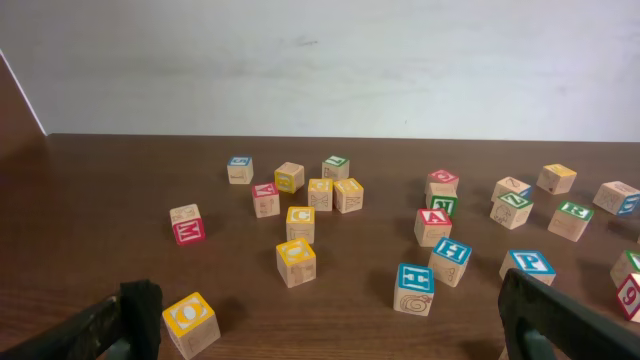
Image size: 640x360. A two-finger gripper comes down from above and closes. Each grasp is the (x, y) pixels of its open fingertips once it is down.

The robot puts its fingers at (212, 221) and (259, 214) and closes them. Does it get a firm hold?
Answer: No

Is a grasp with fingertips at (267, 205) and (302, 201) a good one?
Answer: No

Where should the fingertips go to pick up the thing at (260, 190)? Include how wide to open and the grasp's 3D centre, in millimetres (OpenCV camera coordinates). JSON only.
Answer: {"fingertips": [[246, 209], [286, 202]], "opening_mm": 51, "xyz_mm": [-69, 32, 414]}

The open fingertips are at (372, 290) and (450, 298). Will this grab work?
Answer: Yes

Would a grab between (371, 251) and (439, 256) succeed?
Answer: No

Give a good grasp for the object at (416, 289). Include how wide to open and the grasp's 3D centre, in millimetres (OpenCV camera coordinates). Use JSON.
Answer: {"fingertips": [[382, 290], [441, 300]], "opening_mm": 53, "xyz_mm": [83, 104, 294]}

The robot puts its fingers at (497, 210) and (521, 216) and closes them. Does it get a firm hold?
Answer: No

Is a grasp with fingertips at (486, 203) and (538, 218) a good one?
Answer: Yes

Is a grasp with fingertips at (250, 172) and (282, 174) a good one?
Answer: No

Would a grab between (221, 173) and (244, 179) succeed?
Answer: No

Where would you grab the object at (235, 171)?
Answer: [[224, 174], [258, 176]]

